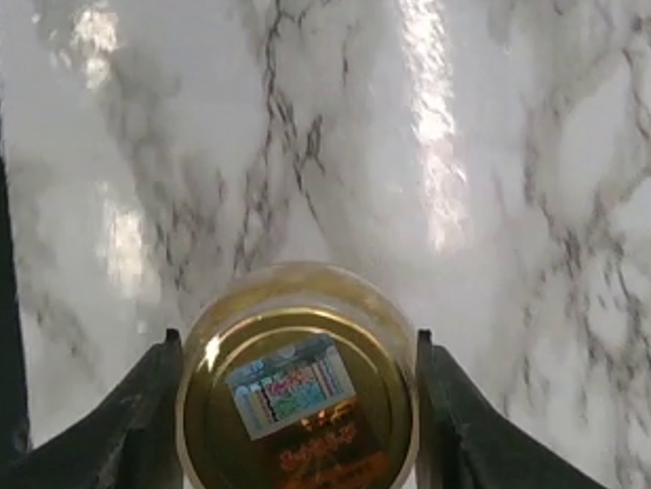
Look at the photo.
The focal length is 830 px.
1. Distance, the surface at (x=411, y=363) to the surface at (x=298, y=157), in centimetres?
14.6 centimeters
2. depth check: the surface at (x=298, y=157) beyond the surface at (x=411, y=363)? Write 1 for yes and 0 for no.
1
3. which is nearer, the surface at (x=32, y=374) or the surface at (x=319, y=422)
the surface at (x=319, y=422)
